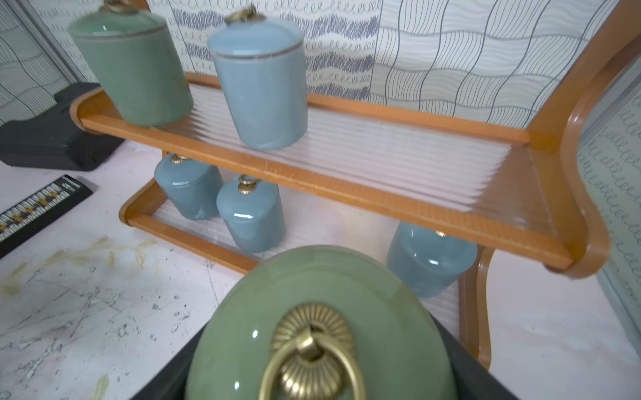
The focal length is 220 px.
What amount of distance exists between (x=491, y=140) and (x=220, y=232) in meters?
0.360

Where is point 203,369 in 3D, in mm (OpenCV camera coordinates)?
(-32, 46, 63)

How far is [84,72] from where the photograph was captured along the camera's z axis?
2.034ft

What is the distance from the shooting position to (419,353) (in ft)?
0.202

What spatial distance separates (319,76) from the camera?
1.549 feet

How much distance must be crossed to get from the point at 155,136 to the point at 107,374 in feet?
0.802

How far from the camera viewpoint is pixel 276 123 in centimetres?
20.7

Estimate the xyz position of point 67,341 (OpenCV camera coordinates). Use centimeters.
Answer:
(-29.1, 15.9, 26.1)

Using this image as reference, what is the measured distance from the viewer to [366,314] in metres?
0.063

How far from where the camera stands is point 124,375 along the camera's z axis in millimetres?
240

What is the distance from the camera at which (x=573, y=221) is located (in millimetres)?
149

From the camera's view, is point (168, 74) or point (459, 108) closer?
point (168, 74)

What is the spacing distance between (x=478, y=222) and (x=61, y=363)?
1.435 ft

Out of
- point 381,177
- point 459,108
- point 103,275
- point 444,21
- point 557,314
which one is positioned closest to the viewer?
point 381,177

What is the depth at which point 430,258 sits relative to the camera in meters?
0.213

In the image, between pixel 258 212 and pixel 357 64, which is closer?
pixel 258 212

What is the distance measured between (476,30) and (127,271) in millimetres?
633
